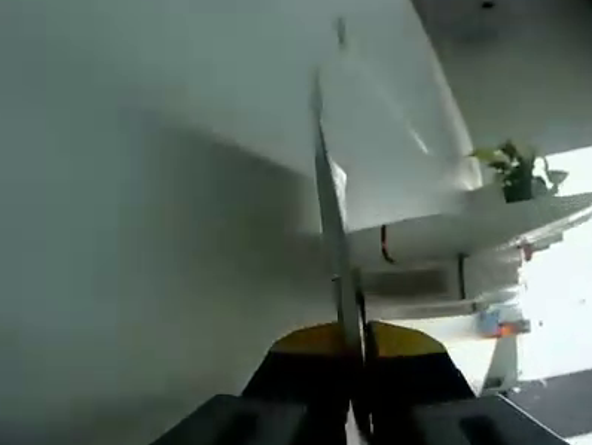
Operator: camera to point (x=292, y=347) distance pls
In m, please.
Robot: 0.096 m
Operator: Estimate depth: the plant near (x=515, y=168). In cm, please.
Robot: 84.0 cm
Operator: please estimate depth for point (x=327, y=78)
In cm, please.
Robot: 24.3 cm
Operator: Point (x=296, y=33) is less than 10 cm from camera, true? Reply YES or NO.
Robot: NO
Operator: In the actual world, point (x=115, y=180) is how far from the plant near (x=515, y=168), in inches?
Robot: 42.6 in
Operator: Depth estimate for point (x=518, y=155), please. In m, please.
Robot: 0.842 m
